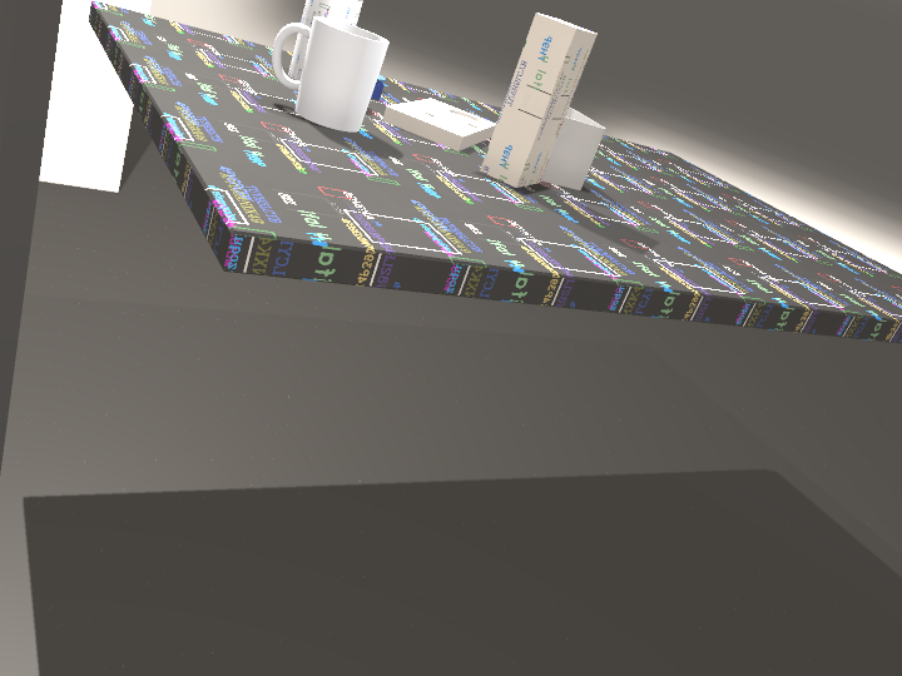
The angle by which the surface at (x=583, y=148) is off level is 90°.
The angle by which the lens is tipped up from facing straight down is 67°.
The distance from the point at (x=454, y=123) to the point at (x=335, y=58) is 9.2 inches.
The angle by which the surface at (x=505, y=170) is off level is 90°.
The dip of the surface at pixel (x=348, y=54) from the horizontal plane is 88°.
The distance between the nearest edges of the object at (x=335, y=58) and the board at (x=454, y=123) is 2.9 inches.
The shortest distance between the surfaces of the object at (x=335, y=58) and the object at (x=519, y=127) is 5.4 inches.
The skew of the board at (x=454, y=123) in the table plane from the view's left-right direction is 73°.
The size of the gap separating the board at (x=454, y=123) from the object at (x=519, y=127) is 2.1 inches.
